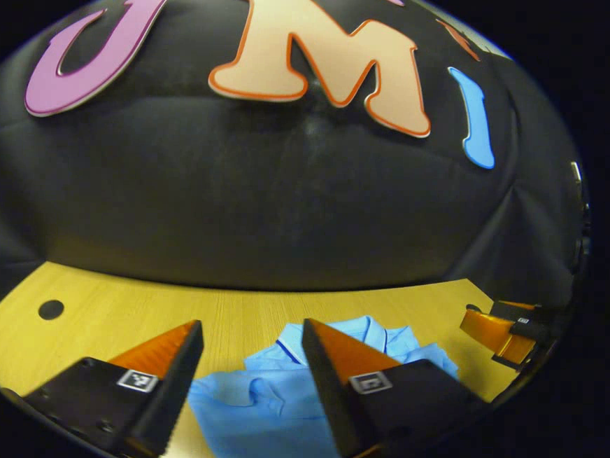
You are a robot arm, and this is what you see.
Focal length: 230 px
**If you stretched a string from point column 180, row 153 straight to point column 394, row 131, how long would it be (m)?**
0.281

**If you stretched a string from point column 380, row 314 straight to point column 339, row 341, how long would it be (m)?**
0.250

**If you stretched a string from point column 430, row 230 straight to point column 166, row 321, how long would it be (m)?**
0.433

